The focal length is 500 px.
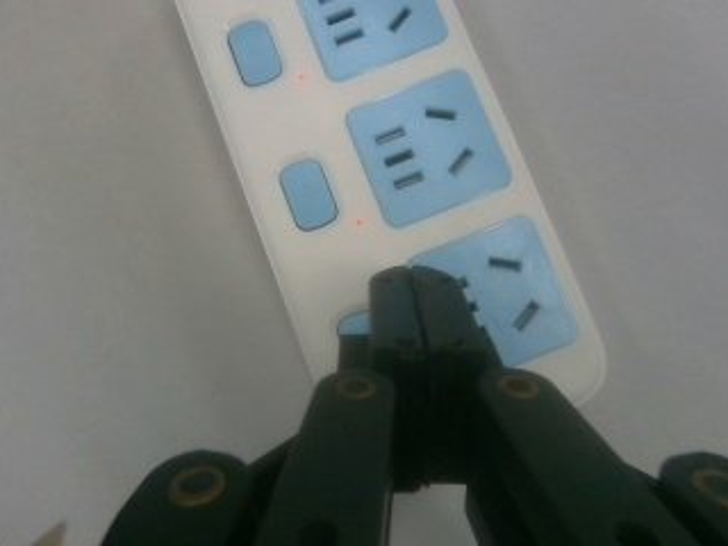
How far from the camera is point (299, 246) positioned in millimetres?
127

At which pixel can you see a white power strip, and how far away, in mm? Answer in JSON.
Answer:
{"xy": [260, 214], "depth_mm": 129}

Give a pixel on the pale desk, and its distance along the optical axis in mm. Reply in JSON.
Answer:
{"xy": [55, 283], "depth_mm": 157}

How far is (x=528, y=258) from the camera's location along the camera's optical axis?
0.403 feet

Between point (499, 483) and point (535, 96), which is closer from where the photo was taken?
point (499, 483)

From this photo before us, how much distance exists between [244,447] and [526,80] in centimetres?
14.4

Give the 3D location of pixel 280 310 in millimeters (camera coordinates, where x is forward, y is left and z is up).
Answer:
(154, 26, -12)

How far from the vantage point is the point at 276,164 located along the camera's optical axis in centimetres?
12.9

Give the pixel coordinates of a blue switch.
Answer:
[353, 328]

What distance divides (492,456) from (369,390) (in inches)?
0.73

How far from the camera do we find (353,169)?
5.01 inches

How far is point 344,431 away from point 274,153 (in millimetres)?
87

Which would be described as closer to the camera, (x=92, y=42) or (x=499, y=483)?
(x=499, y=483)

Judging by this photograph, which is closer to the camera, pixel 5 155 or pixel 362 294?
pixel 362 294

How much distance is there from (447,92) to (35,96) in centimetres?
13.5

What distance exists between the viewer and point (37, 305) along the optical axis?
0.515 ft

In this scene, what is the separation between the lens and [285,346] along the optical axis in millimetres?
153

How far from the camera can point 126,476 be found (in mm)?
151

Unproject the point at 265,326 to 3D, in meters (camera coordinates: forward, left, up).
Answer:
(0.153, 0.031, -0.017)

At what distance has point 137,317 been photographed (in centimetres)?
15.5
